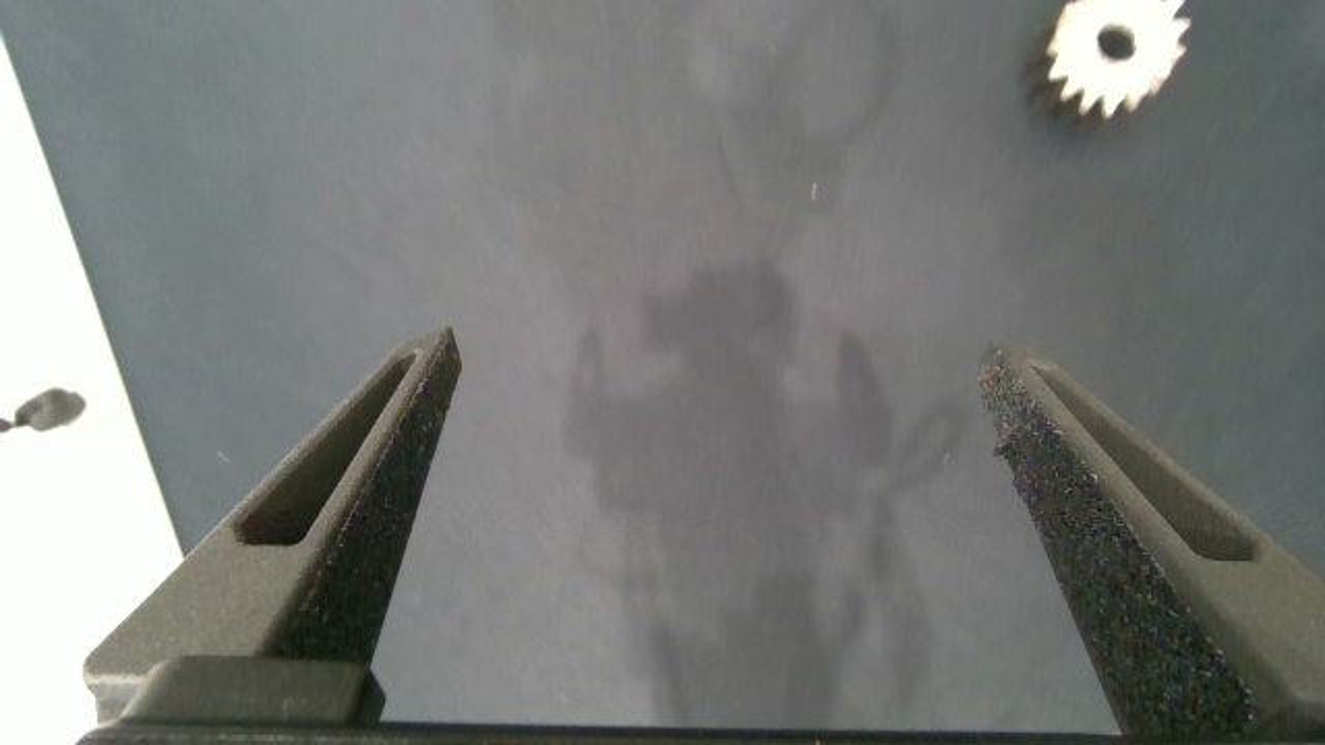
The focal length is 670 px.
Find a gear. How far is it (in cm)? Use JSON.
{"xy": [1114, 44], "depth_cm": 23.6}
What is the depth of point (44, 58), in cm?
28.3
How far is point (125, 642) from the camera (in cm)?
6.4
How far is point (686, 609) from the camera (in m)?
0.30
